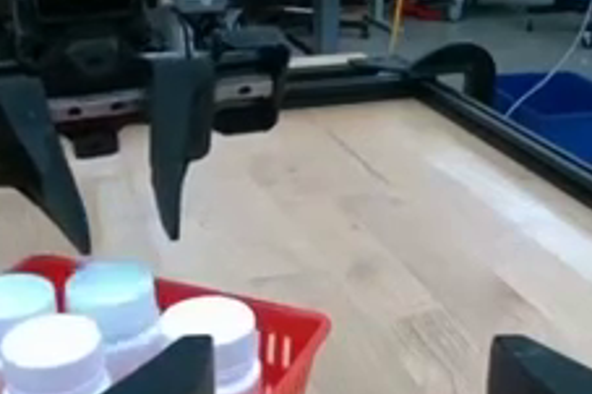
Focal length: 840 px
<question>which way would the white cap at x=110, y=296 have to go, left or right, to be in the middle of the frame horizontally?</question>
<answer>right</answer>
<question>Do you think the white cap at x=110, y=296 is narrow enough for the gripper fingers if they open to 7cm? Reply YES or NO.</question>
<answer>YES.</answer>
